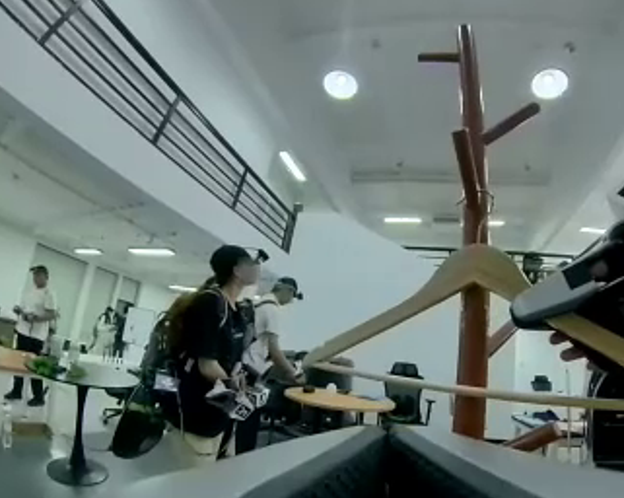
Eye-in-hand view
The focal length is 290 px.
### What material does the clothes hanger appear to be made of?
The hanger appears to be made of light-coloured wood.

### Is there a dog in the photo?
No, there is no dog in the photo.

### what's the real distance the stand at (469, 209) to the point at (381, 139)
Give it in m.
5.92 meters

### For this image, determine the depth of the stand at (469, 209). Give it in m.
About 0.34 meters from the camera.

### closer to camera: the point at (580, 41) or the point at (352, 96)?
I'd say the point at (580, 41).

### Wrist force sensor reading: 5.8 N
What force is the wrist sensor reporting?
5.8 N

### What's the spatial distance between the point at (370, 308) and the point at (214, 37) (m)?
Somewhere around 4.92 meters.

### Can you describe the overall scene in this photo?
It shows a bright indoor space with white walls, ceiling lights and a railing on an upper level. A hanger and a tall reddish-brown post with pegs are in the foreground. Several people stand further back among small round tables and office chairs.

